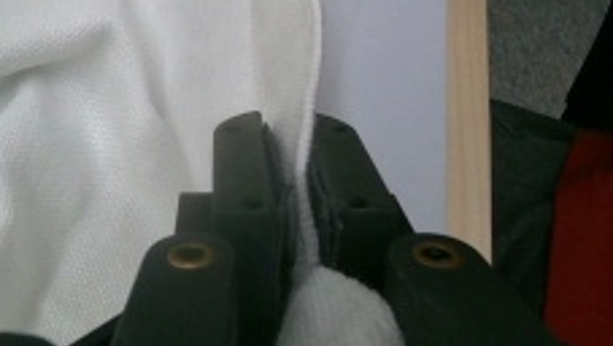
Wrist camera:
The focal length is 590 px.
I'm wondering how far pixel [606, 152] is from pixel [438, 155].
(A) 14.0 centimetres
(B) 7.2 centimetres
A
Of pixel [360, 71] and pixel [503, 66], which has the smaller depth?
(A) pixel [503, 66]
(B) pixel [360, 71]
B
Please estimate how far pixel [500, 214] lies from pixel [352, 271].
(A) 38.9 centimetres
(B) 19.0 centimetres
B
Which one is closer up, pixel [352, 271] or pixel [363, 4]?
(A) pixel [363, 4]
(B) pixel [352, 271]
B
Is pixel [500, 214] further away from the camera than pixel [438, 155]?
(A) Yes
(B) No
A
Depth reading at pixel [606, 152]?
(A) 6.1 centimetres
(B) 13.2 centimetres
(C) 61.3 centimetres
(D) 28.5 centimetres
D
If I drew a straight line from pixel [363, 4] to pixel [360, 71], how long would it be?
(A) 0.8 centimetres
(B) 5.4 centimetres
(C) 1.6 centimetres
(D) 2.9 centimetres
D
